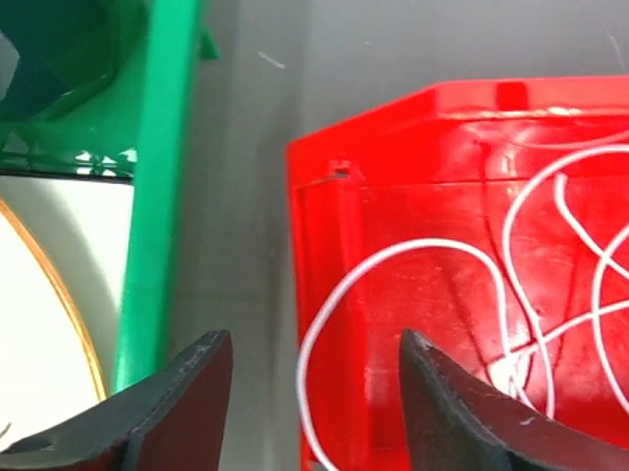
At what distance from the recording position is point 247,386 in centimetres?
20.1

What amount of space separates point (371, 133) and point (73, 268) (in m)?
0.106

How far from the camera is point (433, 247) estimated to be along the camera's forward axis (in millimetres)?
202

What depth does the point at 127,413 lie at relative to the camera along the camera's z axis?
3.41 inches

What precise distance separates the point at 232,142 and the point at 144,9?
0.194 ft

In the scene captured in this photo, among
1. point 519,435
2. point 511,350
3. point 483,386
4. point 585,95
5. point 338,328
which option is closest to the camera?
point 519,435

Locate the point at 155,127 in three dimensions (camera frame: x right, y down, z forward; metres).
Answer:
(-0.042, -0.028, 0.144)

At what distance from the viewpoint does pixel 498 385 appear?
0.650 feet

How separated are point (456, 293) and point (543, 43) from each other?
100mm

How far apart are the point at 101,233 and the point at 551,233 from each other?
15.9 centimetres

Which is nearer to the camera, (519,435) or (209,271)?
(519,435)

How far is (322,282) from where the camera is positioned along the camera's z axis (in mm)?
167

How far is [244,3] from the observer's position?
211 mm

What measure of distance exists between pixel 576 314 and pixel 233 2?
17.4 cm

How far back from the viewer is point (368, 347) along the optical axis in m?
0.198

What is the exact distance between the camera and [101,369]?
6.49 inches

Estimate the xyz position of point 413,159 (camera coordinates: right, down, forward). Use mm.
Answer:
(30, -23, 166)

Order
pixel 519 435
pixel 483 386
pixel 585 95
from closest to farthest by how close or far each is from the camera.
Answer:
pixel 519 435, pixel 483 386, pixel 585 95

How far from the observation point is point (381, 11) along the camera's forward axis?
211 mm

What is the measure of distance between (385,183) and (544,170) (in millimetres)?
55

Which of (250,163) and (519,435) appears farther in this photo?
(250,163)

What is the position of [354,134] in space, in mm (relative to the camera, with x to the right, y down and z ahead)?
(11, -28, 153)

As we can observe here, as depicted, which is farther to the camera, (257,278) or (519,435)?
(257,278)
